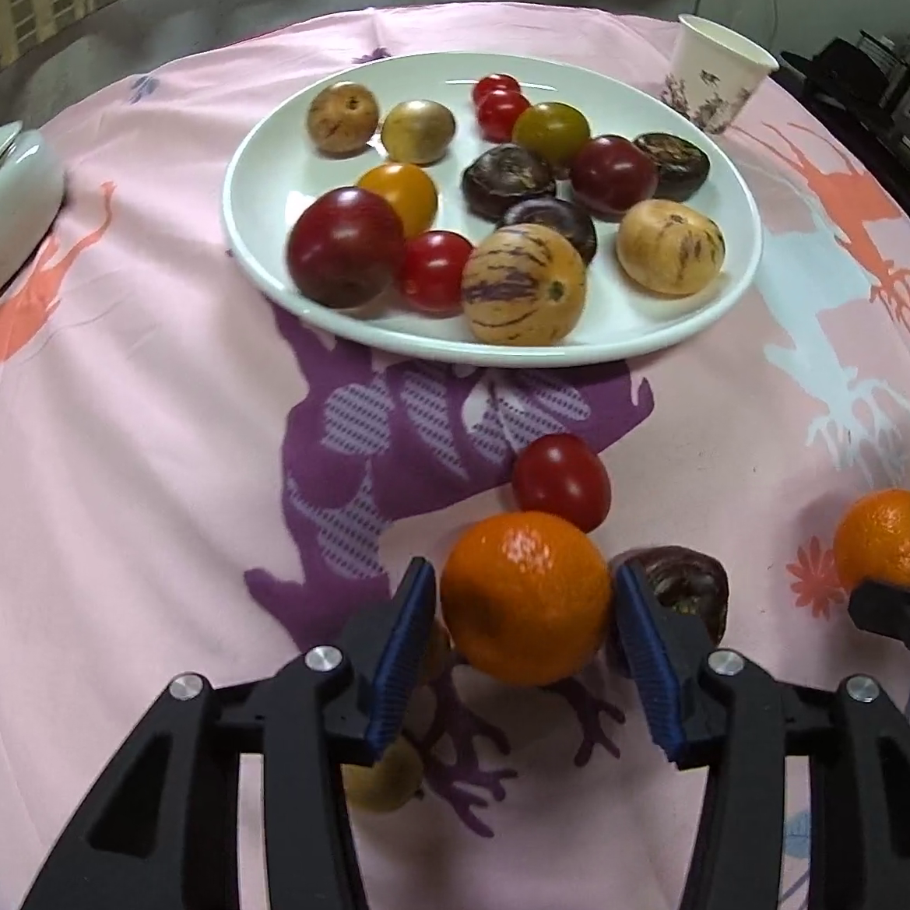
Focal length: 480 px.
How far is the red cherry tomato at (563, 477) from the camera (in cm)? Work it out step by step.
Real size ≈ 3.0 cm
Opposite edges: (516, 461), (610, 494)
Size in pixels = √((610 - 516)² + (494 - 461)²) = 100 px
Distance = focal length · real size / size in pixels = 480 · 3.0 / 100 = 14.4 cm
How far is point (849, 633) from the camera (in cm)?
15.5
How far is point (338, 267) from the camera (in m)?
0.13
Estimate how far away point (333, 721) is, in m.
0.07
